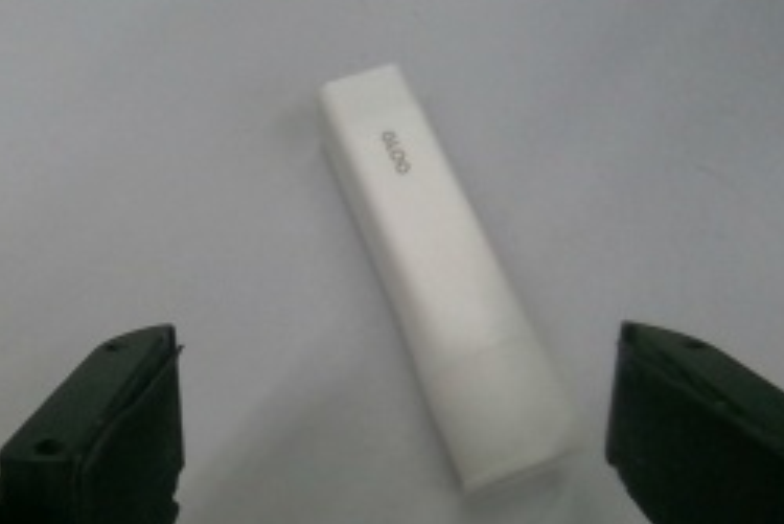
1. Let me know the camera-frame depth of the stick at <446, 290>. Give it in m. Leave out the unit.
0.129
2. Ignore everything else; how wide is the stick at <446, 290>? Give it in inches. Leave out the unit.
0.9
